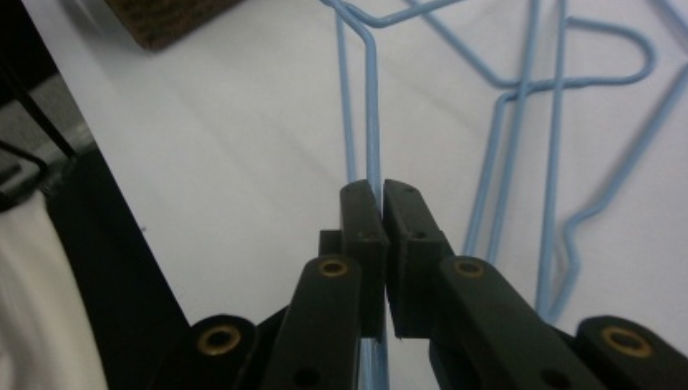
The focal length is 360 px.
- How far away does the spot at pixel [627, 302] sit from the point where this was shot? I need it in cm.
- Close to 17.0cm.
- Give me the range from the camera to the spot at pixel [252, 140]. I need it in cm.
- That's 24.5cm.
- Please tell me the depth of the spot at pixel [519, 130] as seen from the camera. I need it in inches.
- The camera is 8.6in from the spot at pixel [519, 130].
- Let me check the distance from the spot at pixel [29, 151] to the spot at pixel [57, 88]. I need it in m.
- It's about 0.224m.
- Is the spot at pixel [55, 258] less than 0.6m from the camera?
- Yes
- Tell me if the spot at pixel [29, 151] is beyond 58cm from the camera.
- Yes
